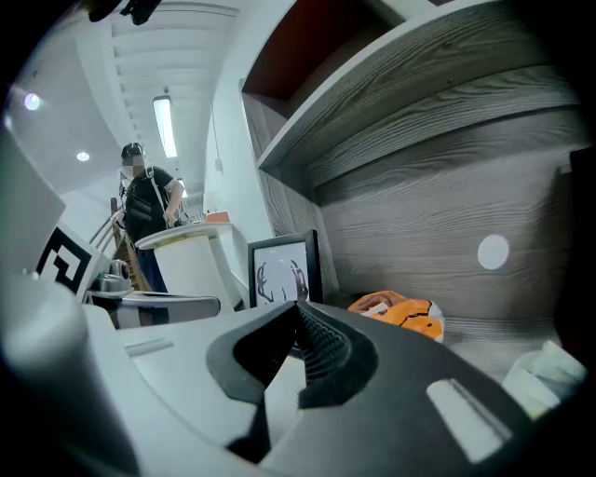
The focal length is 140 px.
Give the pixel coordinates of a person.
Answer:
(143,211)

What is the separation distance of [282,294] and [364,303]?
128mm

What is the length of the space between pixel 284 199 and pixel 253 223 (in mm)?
508

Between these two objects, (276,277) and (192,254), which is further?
(192,254)

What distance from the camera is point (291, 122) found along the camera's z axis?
14.8cm

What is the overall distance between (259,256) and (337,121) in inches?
10.02

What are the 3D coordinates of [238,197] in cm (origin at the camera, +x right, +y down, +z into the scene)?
(-38.0, -24.6, 84.0)

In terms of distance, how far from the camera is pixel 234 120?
0.64 meters

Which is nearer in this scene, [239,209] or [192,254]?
[192,254]

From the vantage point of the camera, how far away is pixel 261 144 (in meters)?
0.25

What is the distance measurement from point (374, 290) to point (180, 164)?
3.52 m

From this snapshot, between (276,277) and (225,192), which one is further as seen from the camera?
(225,192)

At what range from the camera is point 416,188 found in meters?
0.16

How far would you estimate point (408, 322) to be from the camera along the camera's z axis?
0.426ft

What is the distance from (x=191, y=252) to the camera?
0.56 metres

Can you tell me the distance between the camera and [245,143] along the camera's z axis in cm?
58.0

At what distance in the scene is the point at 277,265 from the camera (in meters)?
0.24

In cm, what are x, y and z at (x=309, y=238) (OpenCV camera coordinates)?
(1.6, 0.3, 20.4)
